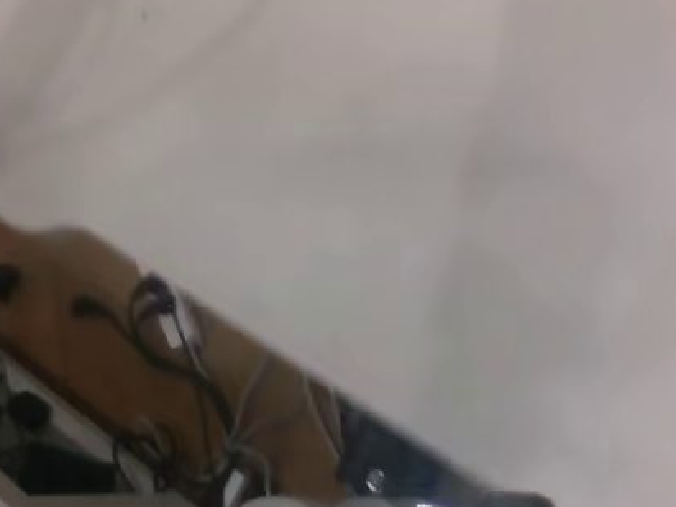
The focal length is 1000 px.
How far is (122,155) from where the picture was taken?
2.024ft

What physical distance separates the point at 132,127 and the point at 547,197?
270 mm

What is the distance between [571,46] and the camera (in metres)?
0.49

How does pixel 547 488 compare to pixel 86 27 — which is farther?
pixel 86 27

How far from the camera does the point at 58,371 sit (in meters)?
1.61

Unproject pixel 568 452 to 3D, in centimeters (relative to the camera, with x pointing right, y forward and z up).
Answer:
(10.2, 44.5, -8.8)

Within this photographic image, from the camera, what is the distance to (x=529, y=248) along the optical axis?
0.48 m

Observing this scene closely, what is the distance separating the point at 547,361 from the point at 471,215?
82 millimetres

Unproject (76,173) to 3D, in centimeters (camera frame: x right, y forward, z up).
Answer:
(-16.6, 63.3, 5.1)

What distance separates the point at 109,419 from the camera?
1540mm

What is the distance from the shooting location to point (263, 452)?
54.97 inches

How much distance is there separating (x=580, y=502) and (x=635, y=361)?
6.6 cm

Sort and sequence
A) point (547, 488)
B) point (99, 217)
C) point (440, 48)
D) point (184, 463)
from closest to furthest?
point (547, 488) → point (440, 48) → point (99, 217) → point (184, 463)

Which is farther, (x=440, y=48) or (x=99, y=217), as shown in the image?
(x=99, y=217)

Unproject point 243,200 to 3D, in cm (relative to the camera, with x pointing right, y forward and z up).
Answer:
(-5.3, 56.3, 3.0)

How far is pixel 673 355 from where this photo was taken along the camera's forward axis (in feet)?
1.42

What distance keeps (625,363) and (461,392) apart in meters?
0.08

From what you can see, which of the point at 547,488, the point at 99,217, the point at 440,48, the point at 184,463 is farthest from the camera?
the point at 184,463

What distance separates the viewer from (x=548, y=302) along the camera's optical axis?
1.526 feet

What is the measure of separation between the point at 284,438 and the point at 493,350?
95.0 centimetres

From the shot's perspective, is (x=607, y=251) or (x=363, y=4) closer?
(x=607, y=251)

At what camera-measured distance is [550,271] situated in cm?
46.8

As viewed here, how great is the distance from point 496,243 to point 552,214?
0.096 feet
